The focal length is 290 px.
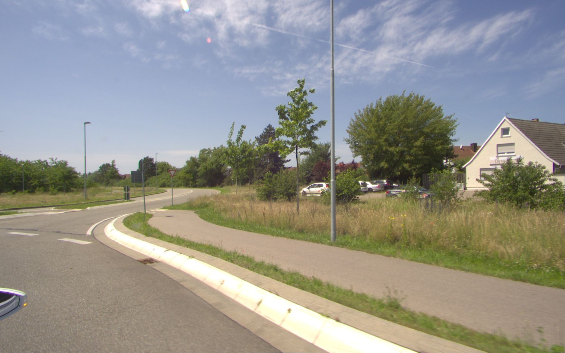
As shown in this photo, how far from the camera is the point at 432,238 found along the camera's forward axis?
6.80 m

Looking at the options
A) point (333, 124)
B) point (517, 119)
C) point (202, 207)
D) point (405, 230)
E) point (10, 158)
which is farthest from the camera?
point (10, 158)

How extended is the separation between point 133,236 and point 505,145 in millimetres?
39454

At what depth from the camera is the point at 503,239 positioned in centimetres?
628

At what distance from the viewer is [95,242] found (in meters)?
7.94

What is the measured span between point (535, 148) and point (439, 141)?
1020cm

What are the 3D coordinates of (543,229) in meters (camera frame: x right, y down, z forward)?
(5.33, 0.93, 5.91)

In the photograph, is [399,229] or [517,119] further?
[517,119]

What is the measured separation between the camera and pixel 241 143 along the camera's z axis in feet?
93.4

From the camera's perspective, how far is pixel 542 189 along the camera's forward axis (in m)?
12.2

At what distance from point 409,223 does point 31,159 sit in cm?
8001

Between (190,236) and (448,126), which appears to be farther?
(448,126)

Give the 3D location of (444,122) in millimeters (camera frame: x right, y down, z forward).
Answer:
(21914, -7783, 39248)

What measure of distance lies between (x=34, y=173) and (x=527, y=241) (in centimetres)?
7003

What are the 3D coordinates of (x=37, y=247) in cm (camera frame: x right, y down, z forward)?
(-607, 157, 715)

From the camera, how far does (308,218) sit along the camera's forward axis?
11.0m

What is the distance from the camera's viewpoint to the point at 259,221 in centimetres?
1128

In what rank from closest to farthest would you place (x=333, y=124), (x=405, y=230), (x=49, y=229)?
(x=405, y=230)
(x=333, y=124)
(x=49, y=229)

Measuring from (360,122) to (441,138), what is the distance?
35.7ft

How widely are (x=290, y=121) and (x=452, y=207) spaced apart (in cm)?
757

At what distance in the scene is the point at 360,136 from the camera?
40.6 meters

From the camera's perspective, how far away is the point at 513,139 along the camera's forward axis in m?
32.6

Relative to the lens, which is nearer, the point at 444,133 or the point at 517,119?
the point at 517,119
